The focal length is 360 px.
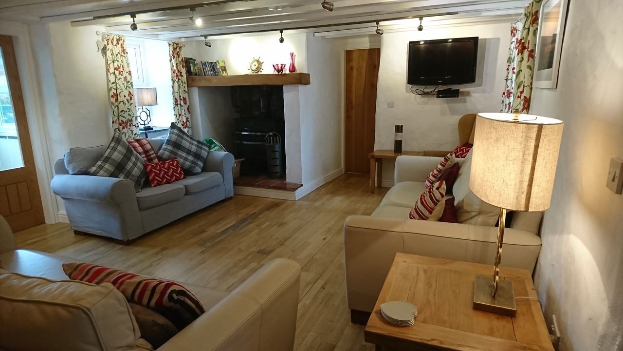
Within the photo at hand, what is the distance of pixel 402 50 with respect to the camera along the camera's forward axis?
477cm

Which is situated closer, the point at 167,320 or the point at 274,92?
the point at 167,320

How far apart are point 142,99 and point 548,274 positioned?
465 cm

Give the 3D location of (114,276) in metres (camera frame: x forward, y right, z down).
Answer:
(1.29, -0.70, 0.36)

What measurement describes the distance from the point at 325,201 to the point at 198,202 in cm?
158

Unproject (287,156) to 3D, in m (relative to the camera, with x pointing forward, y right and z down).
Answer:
(4.94, -0.32, -0.26)

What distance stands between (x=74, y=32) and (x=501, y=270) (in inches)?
179

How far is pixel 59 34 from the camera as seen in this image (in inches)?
148

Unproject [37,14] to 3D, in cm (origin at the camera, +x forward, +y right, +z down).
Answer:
(346, -262, -154)

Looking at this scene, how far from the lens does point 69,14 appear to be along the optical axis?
3473 mm

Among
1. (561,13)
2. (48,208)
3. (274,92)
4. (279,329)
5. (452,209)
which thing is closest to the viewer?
(279,329)

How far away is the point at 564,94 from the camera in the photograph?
1.63m

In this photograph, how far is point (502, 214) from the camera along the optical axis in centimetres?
138

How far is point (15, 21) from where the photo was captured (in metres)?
3.65

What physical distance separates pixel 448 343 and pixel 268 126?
4.44 meters

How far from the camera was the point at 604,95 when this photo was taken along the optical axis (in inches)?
45.2

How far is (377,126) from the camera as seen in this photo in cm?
513

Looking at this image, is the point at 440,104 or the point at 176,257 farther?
the point at 440,104

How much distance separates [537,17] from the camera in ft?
8.05

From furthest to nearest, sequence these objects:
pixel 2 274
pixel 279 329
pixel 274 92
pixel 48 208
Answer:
pixel 274 92, pixel 48 208, pixel 279 329, pixel 2 274

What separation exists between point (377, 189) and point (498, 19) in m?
2.54

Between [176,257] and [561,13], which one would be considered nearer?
[561,13]

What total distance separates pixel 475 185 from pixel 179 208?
11.0 feet
